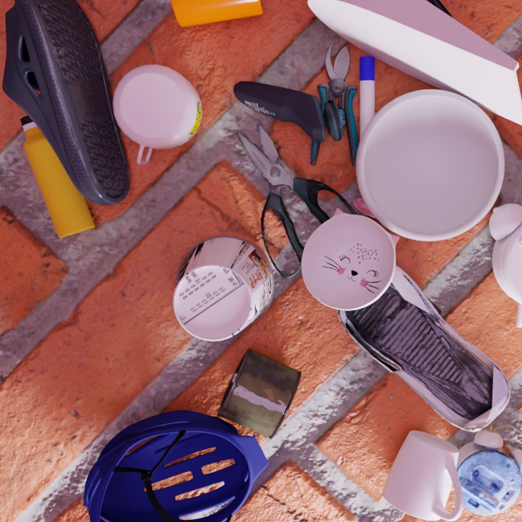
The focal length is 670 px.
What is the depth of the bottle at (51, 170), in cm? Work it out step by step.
Endpoints: (27, 115), (74, 234)
Physical size ≈ 15.1 cm
Size in the image = √((74 − 27)² + (234 − 115)²) = 128 px
Distance from the camera = focal length × physical size ÷ size in the image = 670 × 15.1 ÷ 128 = 79.0 cm
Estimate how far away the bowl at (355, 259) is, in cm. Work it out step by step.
Endpoints: (339, 209), (339, 310)
Physical size ≈ 12.3 cm
Size in the image = 310 − 209 = 101 px
Distance from the camera = focal length × physical size ÷ size in the image = 670 × 12.3 ÷ 101 = 81.6 cm
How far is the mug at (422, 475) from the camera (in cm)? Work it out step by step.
Endpoints: (422, 431), (422, 519)
Physical size ≈ 11.2 cm
Size in the image = 519 − 431 = 88 px
Distance from the camera = focal length × physical size ÷ size in the image = 670 × 11.2 ÷ 88 = 85.3 cm
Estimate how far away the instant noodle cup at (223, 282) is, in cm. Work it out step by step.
Endpoints: (223, 236), (223, 340)
Physical size ≈ 12.3 cm
Size in the image = 340 − 236 = 104 px
Distance from the camera = focal length × physical size ÷ size in the image = 670 × 12.3 ÷ 104 = 79.2 cm
